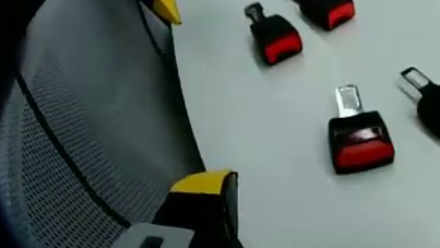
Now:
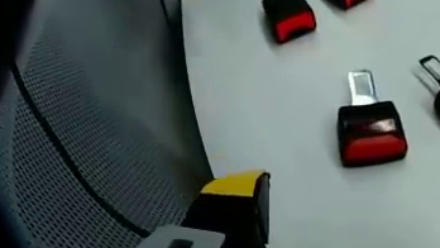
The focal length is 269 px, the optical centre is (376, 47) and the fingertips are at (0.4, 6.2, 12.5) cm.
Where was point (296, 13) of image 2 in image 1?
[283, 36]
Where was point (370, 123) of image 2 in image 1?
[358, 131]
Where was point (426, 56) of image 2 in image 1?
[407, 68]
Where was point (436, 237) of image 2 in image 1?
[429, 234]
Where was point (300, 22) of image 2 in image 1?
[287, 44]
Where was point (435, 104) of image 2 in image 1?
[418, 111]
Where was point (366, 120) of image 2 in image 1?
[354, 129]
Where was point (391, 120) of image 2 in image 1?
[377, 128]
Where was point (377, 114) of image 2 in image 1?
[364, 123]
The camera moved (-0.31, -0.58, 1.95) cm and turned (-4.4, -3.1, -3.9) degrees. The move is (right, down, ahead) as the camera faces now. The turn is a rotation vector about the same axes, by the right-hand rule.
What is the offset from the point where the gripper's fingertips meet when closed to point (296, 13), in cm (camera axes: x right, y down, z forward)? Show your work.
Same point in image 1: (283, 36)
Lens distortion: small
Without the rotation = (283, 36) rotated by (4.4, 3.1, 3.9) degrees = (300, 10)
Parallax in x = 300 − 296 = 4 px, too small to triangulate
Depth by eye ≈ 28.7 cm
Right of the camera ≈ -8.8 cm
Down from the camera ≈ -3.7 cm
Offset = (right, down, depth) − fingertips = (-8.8, -3.7, 28.7) − (0.4, 6.2, 12.5) = (-9.2, -9.9, 16.2) cm
Between the fingers? no
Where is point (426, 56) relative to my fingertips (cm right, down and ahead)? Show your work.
Same point in image 1: (407, 68)
Lens distortion: small
Without the rotation = (407, 68) rotated by (4.4, 3.1, 3.9) degrees = (421, 50)
Parallax in y = 50 − 56 = -6 px, too small to triangulate
Depth by eye ≈ 28.1 cm
Right of the camera = (x − centre x) × depth / focal length = (426 − 376) × 28.1 / 269 = 5.2 cm
Down from the camera = (y − centre y) × depth / focal length = (56 − 47) × 28.1 / 269 = 0.9 cm
Offset = (right, down, depth) − fingertips = (5.2, 0.9, 28.1) − (0.4, 6.2, 12.5) = (4.8, -5.3, 15.6) cm
Between the fingers? no
